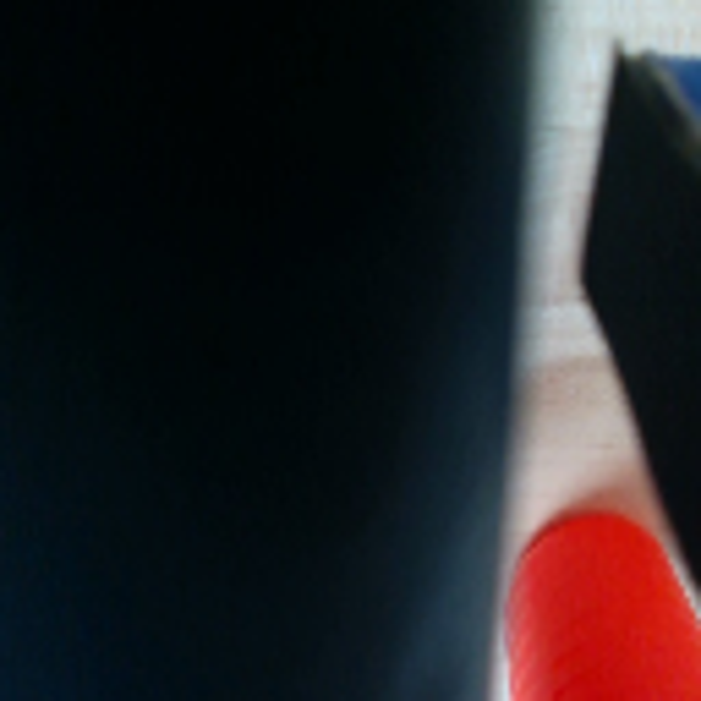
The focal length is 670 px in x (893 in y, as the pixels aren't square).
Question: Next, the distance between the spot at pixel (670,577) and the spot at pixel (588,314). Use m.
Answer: 0.059 meters

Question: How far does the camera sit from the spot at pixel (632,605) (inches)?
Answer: 6.7 inches

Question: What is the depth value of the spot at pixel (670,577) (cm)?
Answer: 18.0 centimeters

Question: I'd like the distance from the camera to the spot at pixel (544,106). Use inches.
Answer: 5.7 inches

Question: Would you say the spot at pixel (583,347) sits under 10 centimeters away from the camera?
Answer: no

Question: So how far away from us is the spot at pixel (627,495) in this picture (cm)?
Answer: 19.1 centimeters

